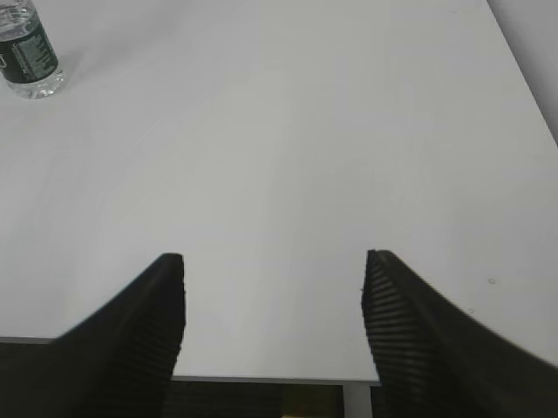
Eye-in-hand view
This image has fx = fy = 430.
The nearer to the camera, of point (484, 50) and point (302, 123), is point (302, 123).
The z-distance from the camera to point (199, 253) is 13.4 inches.
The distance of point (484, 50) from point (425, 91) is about 4.2 inches.
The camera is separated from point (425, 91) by 17.8 inches.
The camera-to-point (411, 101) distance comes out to 17.5 inches.
